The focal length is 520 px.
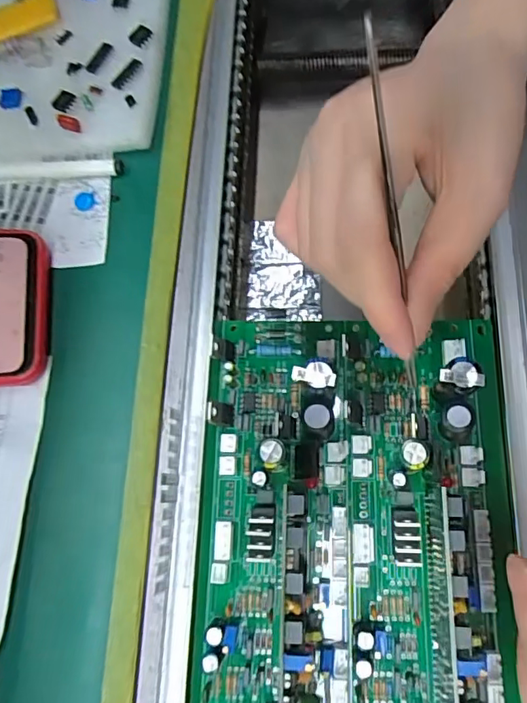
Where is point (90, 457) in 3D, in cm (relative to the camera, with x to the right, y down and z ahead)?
(-7.7, 4.8, 24.0)

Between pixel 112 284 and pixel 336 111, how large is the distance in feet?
0.489

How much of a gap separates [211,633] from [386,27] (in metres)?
0.453

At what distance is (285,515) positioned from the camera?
0.231m

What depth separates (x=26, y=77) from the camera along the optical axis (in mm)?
289

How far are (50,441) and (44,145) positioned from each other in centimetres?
15.4

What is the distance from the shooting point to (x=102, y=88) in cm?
28.0

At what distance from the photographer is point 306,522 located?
0.747 feet

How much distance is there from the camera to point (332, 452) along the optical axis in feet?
0.765

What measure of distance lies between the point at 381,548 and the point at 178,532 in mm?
88

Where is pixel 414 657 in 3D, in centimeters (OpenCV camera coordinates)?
(6.2, 12.5, 20.7)

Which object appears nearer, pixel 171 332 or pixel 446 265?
pixel 446 265

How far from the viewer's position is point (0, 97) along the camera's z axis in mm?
283

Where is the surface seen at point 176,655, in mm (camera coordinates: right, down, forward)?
(-35, 124, 214)

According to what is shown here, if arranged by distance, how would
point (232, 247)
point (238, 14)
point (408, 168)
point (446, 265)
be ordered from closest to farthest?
point (408, 168), point (446, 265), point (232, 247), point (238, 14)

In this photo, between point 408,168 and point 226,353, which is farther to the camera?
point 226,353

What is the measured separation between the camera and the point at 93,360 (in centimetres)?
25.4

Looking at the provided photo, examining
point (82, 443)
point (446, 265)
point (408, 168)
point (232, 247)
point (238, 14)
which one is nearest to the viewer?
point (408, 168)

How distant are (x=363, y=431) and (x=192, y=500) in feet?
0.272

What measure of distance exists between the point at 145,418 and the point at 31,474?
0.191ft

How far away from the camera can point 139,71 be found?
27.8 centimetres

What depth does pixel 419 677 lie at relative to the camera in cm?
20.5
